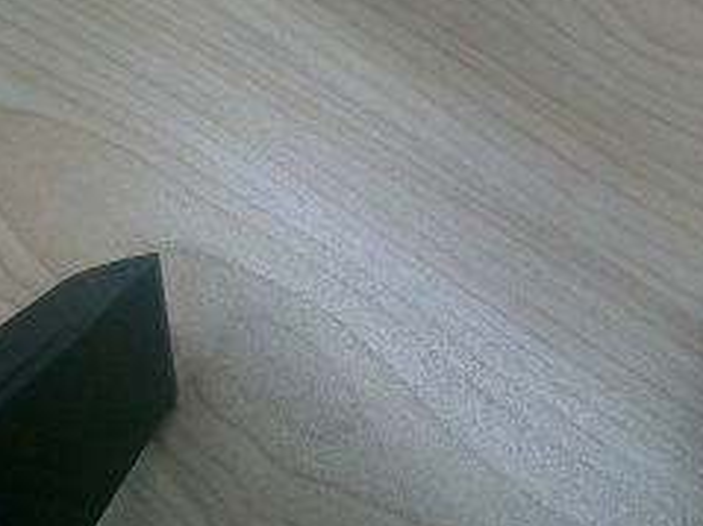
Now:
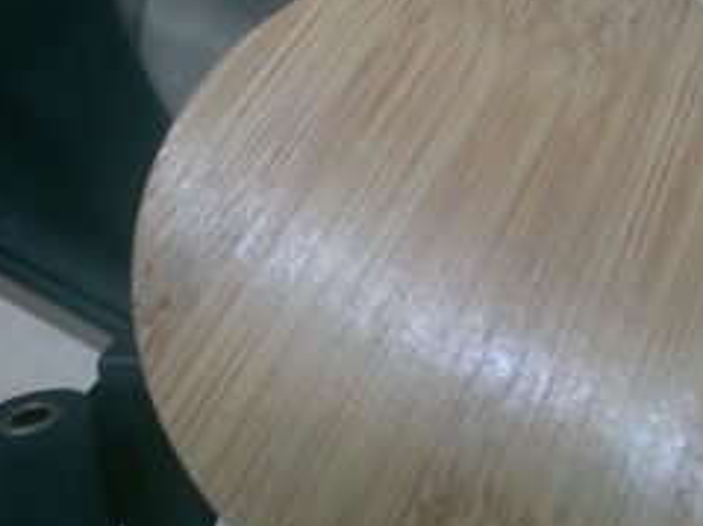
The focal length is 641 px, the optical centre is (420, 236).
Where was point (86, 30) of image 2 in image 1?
out of view
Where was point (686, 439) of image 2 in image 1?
out of view
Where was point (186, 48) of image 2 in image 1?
out of view
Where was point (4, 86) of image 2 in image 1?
out of view
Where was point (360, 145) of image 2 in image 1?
out of view
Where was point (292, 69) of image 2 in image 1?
out of view
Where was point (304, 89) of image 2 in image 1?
out of view
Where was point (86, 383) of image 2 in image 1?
out of view
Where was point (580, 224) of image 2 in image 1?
out of view
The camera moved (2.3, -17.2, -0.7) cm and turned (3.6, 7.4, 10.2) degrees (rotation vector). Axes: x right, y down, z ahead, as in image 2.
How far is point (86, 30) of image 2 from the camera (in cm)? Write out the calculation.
Match in image 1: out of view, so can't triangulate
Depth: about 25.0 cm
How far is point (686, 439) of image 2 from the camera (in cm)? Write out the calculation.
Match in image 1: out of view, so can't triangulate
Depth: about 6.2 cm
